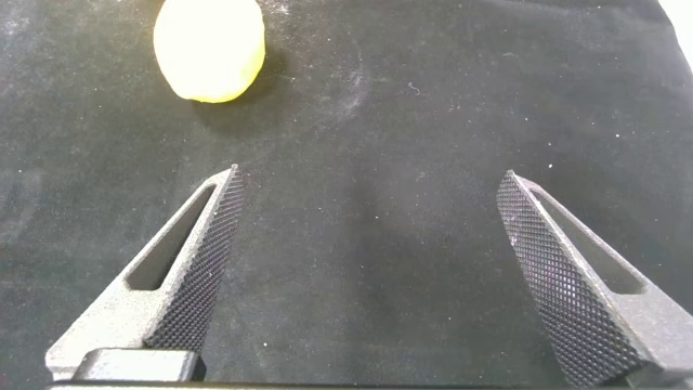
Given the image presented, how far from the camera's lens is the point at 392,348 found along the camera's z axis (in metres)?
0.179

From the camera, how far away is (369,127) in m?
0.230

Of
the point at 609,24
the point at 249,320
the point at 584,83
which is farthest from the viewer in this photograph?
the point at 609,24

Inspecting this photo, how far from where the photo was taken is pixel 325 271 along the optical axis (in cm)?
19.3

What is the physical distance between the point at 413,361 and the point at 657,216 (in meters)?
0.169

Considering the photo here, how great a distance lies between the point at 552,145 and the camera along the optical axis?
0.224m

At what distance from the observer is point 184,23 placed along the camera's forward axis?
0.207 m

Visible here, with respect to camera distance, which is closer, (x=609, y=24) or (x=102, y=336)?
(x=102, y=336)

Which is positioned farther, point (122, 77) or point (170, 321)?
point (122, 77)

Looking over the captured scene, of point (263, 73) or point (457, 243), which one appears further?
point (263, 73)

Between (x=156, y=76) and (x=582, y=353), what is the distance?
0.913 ft

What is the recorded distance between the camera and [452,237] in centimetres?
20.1

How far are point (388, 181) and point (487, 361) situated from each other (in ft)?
0.361

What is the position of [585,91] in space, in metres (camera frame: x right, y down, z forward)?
(0.167, -0.074, 0.241)

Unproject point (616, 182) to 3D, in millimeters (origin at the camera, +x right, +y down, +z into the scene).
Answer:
(168, -10, 214)

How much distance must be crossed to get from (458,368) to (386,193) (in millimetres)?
101

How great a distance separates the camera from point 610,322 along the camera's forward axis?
7.5 cm

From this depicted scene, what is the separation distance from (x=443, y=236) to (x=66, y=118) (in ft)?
0.837

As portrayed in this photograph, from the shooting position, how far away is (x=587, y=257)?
9.1cm

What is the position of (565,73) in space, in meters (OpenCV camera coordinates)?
(0.158, -0.089, 0.248)

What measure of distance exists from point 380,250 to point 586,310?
122 mm

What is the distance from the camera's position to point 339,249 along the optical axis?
0.651 ft

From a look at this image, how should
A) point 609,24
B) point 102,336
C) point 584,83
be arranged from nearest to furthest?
point 102,336 → point 584,83 → point 609,24
